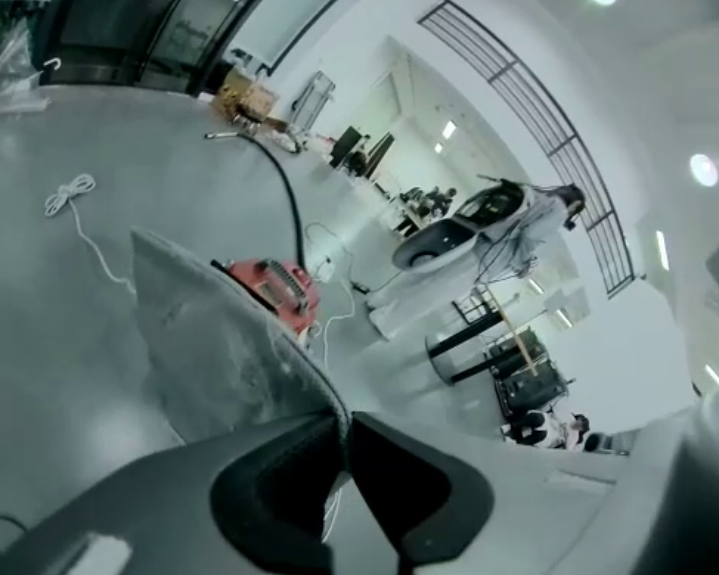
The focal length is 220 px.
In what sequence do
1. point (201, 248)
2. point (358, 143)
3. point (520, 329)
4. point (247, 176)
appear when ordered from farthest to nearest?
point (358, 143)
point (520, 329)
point (247, 176)
point (201, 248)

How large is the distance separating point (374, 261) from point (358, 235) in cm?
39.9

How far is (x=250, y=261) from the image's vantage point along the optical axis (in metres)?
0.455

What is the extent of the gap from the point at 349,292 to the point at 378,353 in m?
0.468

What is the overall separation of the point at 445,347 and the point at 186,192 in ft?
7.792

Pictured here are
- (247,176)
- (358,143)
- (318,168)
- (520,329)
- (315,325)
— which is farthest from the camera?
(358,143)

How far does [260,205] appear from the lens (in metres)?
1.417

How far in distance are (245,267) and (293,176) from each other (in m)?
2.112

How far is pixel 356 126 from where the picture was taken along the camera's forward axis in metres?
4.708

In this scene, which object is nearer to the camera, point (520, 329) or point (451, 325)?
point (451, 325)

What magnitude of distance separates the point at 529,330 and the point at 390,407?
3734 millimetres

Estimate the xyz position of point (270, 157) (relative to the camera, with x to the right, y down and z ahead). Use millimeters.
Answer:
(-887, -1368, 2034)

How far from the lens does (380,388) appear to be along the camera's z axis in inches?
47.23

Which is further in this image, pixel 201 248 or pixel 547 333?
pixel 547 333

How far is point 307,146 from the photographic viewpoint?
3472 millimetres

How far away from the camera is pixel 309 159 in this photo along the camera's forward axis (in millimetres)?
3066

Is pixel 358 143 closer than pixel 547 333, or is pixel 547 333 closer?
pixel 547 333

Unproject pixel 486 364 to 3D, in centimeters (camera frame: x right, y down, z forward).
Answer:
(117.3, 69.1, 183.8)

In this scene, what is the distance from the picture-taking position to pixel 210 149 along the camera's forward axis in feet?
4.464

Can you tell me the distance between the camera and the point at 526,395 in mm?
2723

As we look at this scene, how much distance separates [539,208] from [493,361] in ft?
4.541

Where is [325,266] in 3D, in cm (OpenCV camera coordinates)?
(-22.8, -14.7, 148.9)

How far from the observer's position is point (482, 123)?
3177 millimetres
